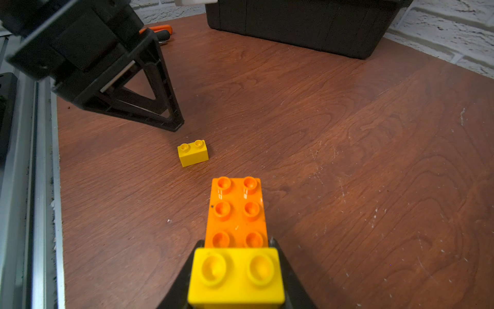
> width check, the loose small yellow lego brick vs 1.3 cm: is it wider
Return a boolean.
True
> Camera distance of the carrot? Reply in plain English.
The carrot appears at a camera distance of 8.9 cm.
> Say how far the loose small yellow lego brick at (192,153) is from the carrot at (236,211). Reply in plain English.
distance from the loose small yellow lego brick to the carrot is roughly 11.2 cm
